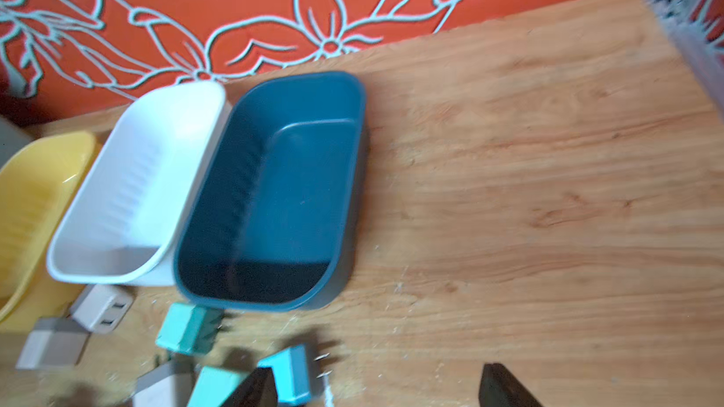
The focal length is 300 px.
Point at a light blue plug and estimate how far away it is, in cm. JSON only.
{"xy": [191, 322], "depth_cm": 28.4}
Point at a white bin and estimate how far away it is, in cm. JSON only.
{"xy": [112, 244], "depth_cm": 37.1}
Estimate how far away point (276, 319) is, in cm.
29.3
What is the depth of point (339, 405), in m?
0.248
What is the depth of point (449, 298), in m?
0.264
